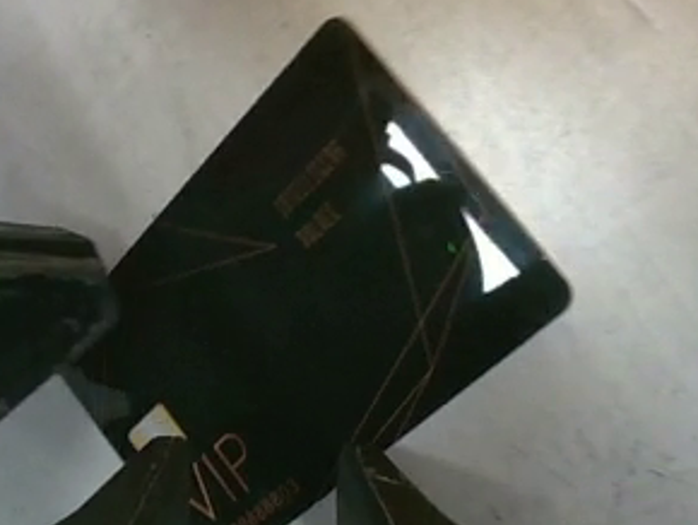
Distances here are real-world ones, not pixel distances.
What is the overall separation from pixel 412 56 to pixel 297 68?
18 millimetres

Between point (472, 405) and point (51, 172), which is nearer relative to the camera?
point (472, 405)

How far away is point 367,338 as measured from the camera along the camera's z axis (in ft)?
0.47

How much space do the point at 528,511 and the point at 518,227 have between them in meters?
0.04

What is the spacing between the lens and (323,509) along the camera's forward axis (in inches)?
6.02

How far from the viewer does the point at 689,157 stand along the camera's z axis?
0.398 ft

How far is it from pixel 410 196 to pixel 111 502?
60mm

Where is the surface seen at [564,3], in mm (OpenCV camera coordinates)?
(27, -33, 125)

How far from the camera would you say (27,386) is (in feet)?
0.49

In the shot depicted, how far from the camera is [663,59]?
0.12 metres

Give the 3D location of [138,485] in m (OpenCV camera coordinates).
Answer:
(-0.027, 0.028, 0.116)

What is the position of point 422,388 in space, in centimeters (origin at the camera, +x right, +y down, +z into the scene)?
(1.1, 1.9, 14.2)

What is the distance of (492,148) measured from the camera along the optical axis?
0.13m

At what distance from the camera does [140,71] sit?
15.6cm

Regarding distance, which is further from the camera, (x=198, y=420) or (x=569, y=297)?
(x=198, y=420)

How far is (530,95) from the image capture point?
12.9 cm

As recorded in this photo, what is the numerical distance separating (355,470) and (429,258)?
0.106 feet

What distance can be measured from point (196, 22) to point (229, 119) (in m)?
0.02

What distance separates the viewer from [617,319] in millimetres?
128
